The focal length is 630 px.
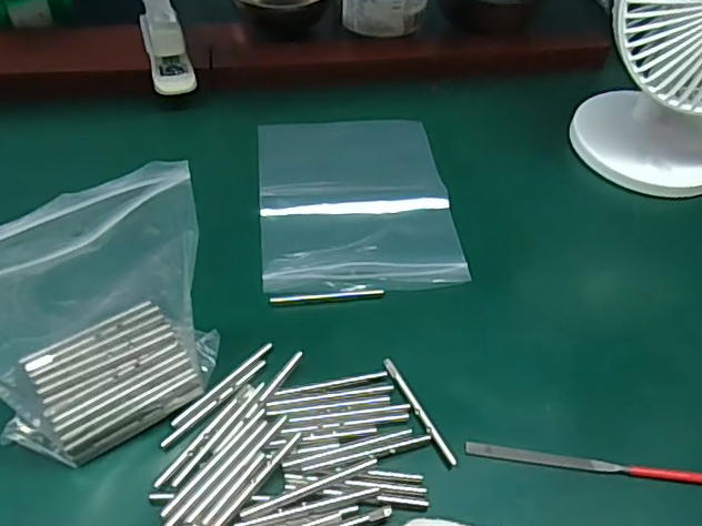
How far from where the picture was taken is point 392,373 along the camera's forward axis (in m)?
0.40

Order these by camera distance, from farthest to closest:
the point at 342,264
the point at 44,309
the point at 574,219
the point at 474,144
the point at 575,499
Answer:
1. the point at 474,144
2. the point at 574,219
3. the point at 342,264
4. the point at 575,499
5. the point at 44,309

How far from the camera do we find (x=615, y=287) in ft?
1.54

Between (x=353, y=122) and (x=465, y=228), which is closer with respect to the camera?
(x=465, y=228)

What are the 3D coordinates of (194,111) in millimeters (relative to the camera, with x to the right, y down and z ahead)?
(-142, -138, 578)

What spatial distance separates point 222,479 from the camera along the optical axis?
1.128 feet

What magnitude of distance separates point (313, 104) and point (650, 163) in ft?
1.00

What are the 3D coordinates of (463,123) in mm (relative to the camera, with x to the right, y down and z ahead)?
(106, -132, 599)

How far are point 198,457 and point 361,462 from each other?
0.301 ft

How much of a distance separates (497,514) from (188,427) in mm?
181

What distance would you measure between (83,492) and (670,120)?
0.55m

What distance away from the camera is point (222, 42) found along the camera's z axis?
0.64 metres

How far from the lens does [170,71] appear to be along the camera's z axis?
0.56m

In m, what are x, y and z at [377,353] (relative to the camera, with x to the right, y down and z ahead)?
(0.017, 0.059, 0.412)

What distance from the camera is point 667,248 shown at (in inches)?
19.67

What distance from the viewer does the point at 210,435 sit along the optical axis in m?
0.37

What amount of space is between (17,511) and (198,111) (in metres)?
0.36

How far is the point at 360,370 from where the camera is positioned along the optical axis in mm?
404

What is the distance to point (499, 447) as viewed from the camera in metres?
0.38

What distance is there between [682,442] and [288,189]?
1.080 feet

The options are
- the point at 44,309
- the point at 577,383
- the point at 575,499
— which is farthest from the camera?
the point at 577,383

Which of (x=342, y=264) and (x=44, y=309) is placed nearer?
(x=44, y=309)

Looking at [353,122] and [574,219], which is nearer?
[574,219]
